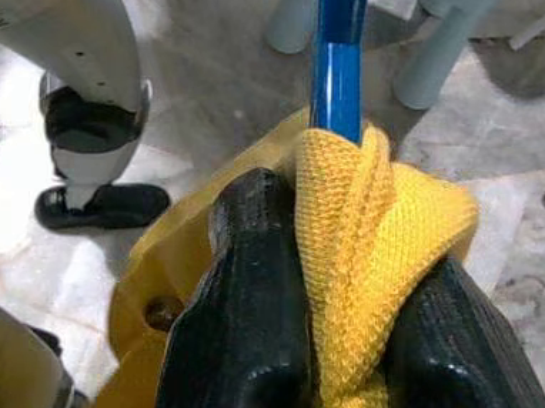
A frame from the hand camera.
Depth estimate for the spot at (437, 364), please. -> Roughly 0.056 m
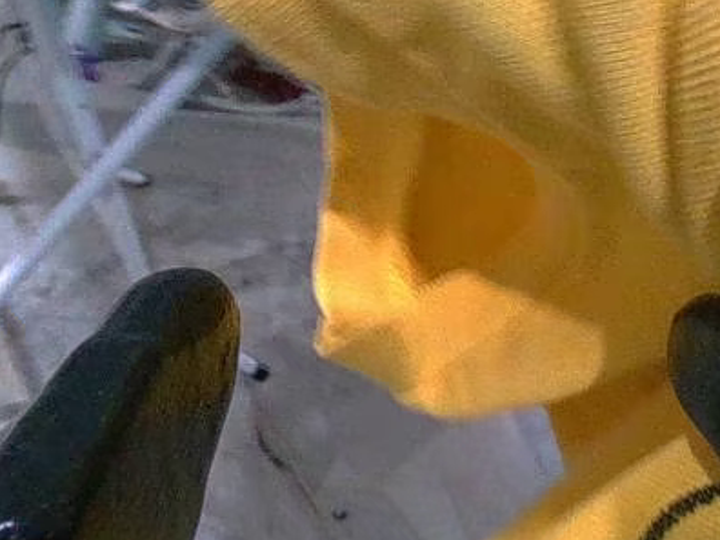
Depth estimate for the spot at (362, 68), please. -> Roughly 0.094 m
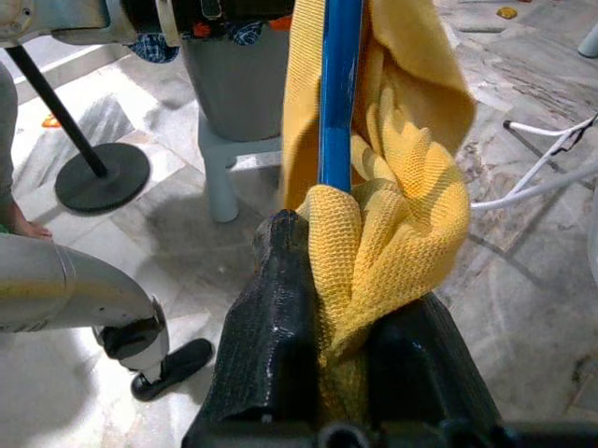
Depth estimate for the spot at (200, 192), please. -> Roughly 1.156 m
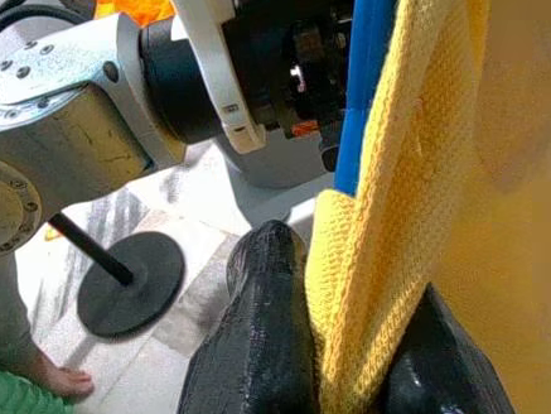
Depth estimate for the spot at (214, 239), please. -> Roughly 1.215 m
